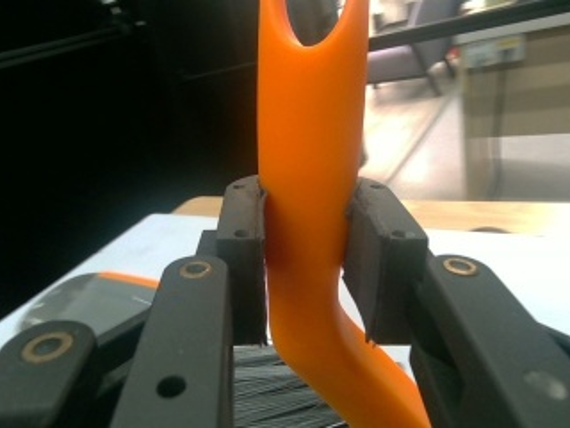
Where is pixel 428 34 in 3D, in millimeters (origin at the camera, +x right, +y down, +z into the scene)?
(401, -501, 1087)

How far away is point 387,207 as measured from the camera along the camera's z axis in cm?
8.5

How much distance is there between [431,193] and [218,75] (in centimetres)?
112.7

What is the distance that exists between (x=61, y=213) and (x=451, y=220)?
106.5 centimetres

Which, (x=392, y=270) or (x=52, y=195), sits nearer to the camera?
(x=392, y=270)

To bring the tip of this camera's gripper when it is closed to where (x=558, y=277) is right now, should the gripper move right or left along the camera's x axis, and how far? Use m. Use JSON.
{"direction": "right", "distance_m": 0.232}

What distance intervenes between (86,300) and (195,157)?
3.403 feet

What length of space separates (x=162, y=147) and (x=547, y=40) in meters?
1.33

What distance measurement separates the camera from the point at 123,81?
129.2 cm

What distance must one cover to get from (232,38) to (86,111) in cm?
56.4

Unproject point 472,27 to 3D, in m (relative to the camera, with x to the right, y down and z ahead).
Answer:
(0.525, -0.520, 1.086)

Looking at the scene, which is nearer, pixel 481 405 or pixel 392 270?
pixel 481 405

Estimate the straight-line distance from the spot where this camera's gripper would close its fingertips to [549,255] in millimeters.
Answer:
353

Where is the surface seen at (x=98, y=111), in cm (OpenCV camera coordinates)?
(-59.3, -32.7, 121.6)

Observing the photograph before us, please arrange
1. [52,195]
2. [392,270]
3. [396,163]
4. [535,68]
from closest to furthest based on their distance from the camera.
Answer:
1. [392,270]
2. [52,195]
3. [535,68]
4. [396,163]

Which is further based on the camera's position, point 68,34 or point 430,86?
point 430,86

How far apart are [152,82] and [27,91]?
41.7 cm

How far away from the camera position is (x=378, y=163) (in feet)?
7.77

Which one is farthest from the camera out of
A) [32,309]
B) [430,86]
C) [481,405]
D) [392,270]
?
[430,86]

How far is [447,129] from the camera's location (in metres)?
2.55

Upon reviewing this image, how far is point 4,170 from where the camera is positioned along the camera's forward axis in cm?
98.5

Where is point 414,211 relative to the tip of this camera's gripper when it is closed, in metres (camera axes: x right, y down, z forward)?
(0.165, -0.010, 0.405)

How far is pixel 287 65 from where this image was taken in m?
0.08

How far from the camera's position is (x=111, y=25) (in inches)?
49.34

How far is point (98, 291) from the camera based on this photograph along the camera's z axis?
0.51 meters

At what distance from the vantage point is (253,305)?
77 millimetres

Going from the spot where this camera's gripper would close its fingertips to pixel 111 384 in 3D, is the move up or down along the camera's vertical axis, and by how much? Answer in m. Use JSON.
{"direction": "down", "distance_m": 0.021}
